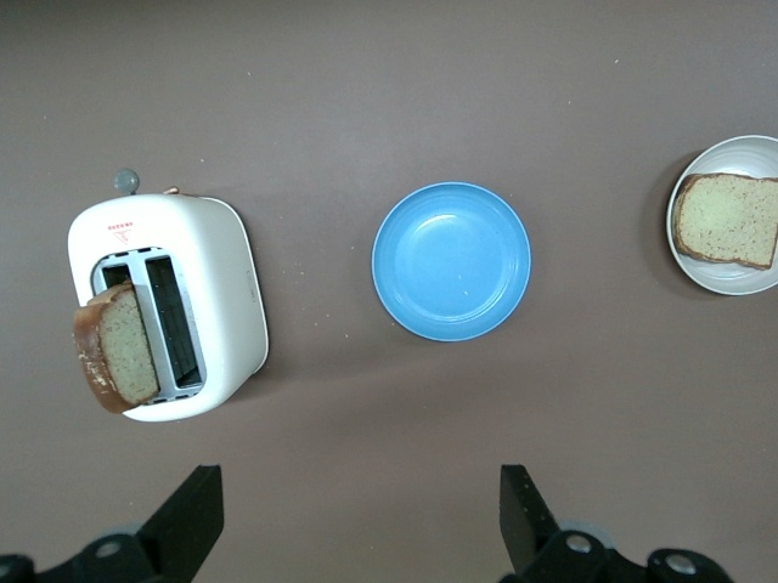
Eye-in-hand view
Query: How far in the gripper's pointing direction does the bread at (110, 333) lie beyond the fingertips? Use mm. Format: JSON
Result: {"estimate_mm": 237}
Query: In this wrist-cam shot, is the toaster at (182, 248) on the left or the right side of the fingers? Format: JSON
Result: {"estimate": "left"}
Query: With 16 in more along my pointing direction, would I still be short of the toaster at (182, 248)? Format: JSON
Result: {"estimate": false}
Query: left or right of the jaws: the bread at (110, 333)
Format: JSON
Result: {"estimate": "left"}
